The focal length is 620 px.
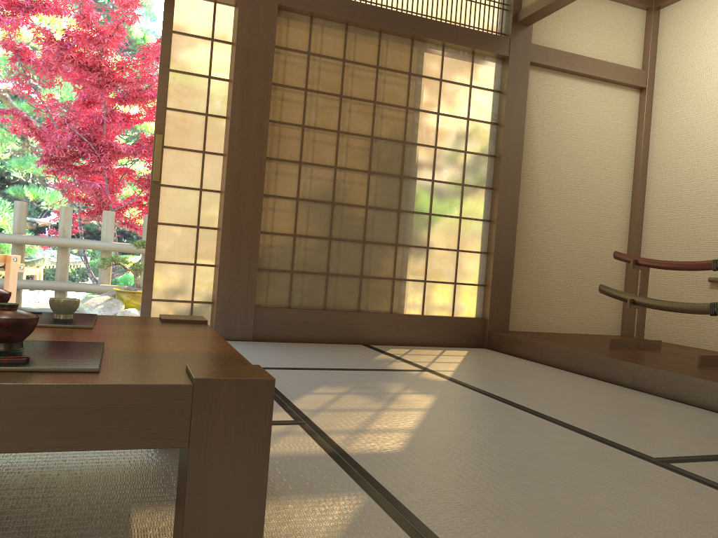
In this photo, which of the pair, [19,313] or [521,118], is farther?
[521,118]

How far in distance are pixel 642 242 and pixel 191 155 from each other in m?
3.69

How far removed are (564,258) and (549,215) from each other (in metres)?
0.37

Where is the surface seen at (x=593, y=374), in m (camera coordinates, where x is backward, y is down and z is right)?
(-3.68, 0.62, 1.39)

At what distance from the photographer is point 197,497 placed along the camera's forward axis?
98 centimetres

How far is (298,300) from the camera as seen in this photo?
4.28 meters

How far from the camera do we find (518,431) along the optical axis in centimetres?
222

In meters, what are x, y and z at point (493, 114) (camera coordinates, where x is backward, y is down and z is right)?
(-4.79, -1.19, 1.03)

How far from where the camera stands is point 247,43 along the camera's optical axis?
4.01 metres

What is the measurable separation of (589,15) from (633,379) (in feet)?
10.4

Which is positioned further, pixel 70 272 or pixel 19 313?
pixel 70 272

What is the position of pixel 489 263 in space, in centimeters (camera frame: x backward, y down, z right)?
(-476, -4, 100)

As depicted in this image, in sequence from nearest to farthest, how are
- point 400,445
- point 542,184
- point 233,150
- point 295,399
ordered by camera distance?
point 400,445
point 295,399
point 233,150
point 542,184

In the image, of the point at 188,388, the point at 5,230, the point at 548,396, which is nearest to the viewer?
the point at 188,388

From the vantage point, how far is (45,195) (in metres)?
9.27

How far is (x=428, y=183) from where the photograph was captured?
4.61m

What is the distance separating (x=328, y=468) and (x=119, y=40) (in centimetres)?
555

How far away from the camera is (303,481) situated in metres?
1.54

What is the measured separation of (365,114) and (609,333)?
2.76 metres

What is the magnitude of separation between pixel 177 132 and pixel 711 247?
3.90m

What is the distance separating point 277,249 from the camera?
166 inches

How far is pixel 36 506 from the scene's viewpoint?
128 cm

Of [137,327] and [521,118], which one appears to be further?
[521,118]
